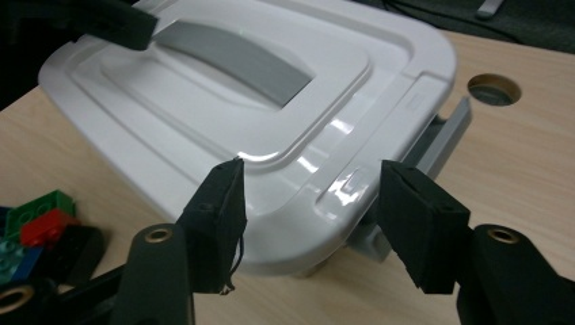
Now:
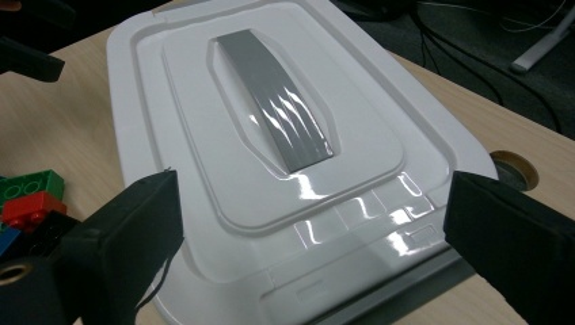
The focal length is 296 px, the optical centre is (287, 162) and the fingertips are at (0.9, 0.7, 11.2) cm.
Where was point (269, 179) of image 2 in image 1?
[269, 117]
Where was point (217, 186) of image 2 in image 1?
[226, 142]
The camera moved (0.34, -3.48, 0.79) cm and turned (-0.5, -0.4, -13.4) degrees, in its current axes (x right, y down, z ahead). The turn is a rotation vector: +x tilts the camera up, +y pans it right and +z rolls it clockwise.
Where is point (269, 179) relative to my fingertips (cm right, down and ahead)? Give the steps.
Same point in image 1: (269, 117)
Lens distortion: small
Corrected for the turn = (269, 117) rotated by (0.5, 0.4, 13.4) degrees = (282, 112)
Disparity in y = 112 − 179 = -67 px
Pixels from centre = 112 − 162 = -50 px
Depth = (focal length × move down − pixels from centre × move ahead) ÷ disparity = (296 × (-3.48) − (-50) × 0.79) ÷ (-67) = (-1030.08 − (-39.5)) ÷ (-67) = -990.58 ÷ (-67) = 14.8 cm
Right of the camera = (x − centre x) × depth ÷ focal length = (269 − 287) × 14.8 ÷ 296 = -0.9 cm
Down from the camera = (y − centre y) × depth ÷ focal length = (179 − 162) × 14.8 ÷ 296 = 0.9 cm
From the fingertips = (right, down, depth) − fingertips = (-0.9, 0.9, 14.8) − (0.9, 0.7, 11.2) = (-1.8, 0.2, 3.6) cm
Is that point where the fingertips would close? no
